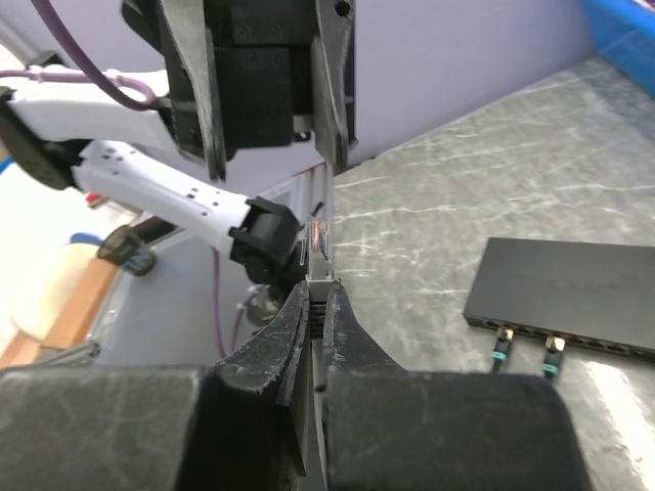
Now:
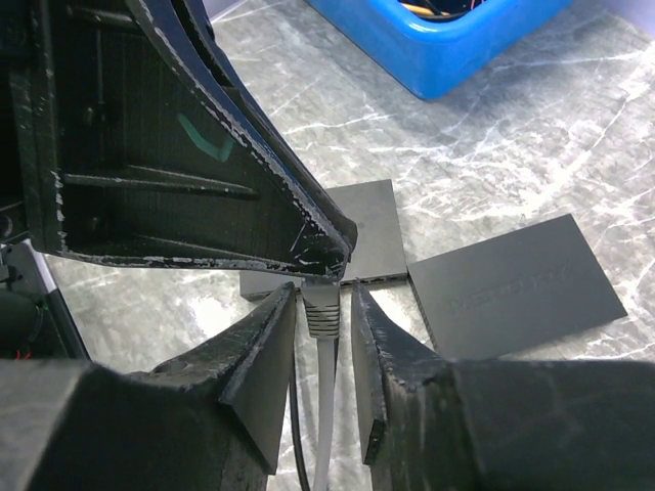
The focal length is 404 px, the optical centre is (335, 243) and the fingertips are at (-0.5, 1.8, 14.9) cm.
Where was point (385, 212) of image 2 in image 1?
[649, 279]
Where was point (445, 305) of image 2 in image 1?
out of view
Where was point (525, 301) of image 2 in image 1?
out of view
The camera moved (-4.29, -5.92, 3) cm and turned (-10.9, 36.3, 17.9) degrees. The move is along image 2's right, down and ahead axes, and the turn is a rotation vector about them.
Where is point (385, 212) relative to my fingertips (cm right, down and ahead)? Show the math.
Match in image 1: (649, 279)
Lens distortion: small
Corrected for the turn = (649, 279) rotated by (10.9, -36.3, -17.9) degrees = (337, 158)
Parallax in y = 158 - 212 = -54 px
Pixels from centre = 158 - 243 = -85 px
Depth = (focal length * move down - pixels from centre * move ahead) / parallax = (404 * (-5.92) - (-85) * 3) / (-54) = (-2391.68 - (-255)) / (-54) = -2136.68 / (-54) = 39.6 cm
Right of the camera = (x - centre x) * depth / focal length = (385 - 335) * 39.6 / 404 = 4.9 cm
Down from the camera = (y - centre y) * depth / focal length = (212 - 243) * 39.6 / 404 = -3.0 cm
Offset = (right, down, depth) - fingertips = (4.9, -3.0, 39.6) - (-0.5, 1.8, 14.9) = (5.4, -4.8, 24.7) cm
If I closed now, would that point be between the fingertips? no
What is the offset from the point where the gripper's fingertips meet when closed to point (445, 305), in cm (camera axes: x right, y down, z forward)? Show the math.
Match in image 1: out of view, so can't triangulate
Depth by eye ≈ 35.4 cm
Right of the camera = (x - centre x) * depth / focal length = (445 - 335) * 35.4 / 404 = 9.6 cm
Down from the camera = (y - centre y) * depth / focal length = (305 - 243) * 35.4 / 404 = 5.4 cm
Offset = (right, down, depth) - fingertips = (9.6, 5.4, 35.4) - (-0.5, 1.8, 14.9) = (10.1, 3.6, 20.5) cm
If I closed now, would that point be between the fingertips? no
